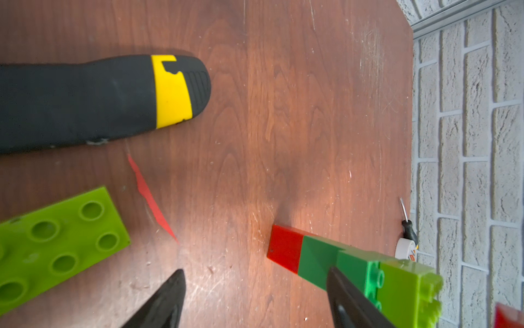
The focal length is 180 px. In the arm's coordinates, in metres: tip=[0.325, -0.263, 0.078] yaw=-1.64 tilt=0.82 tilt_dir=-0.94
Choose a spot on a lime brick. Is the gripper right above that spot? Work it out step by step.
Lime brick: at (55, 240)
Going straight down, the gripper lands at: (206, 239)
Error right in the image ~ -0.079 m
Error up in the image ~ 0.021 m
Image right, in the arm's axes = (cos(yaw), sin(yaw)) = (cos(-1.64), sin(-1.64)) = (-0.069, -0.998)
Image up, in the arm's axes = (-sin(yaw), cos(yaw)) = (0.998, -0.069)
Move = error right * image right + error up * image up = -0.079 * (-0.069, -0.998) + 0.021 * (0.998, -0.069) = (0.026, 0.077) m
Goal = tip + move = (0.325, -0.263) + (0.026, 0.077) = (0.351, -0.186) m
Distance to move = sqrt(0.026**2 + 0.077**2) = 0.081 m
Lined up (within 0.02 m)? 0.081 >= 0.02, so no
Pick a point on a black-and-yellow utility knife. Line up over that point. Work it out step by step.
Black-and-yellow utility knife: at (97, 101)
Going straight down, the gripper lands at: (206, 239)
Error right in the image ~ -0.066 m
Error up in the image ~ 0.081 m
Image right, in the arm's axes = (cos(yaw), sin(yaw)) = (cos(-1.64), sin(-1.64)) = (-0.069, -0.998)
Image up, in the arm's axes = (-sin(yaw), cos(yaw)) = (0.998, -0.069)
Move = error right * image right + error up * image up = -0.066 * (-0.069, -0.998) + 0.081 * (0.998, -0.069) = (0.085, 0.060) m
Goal = tip + move = (0.325, -0.263) + (0.085, 0.060) = (0.410, -0.203) m
Distance to move = sqrt(0.085**2 + 0.060**2) = 0.104 m
Lined up before the move (within 0.02 m)? 0.104 >= 0.02, so no
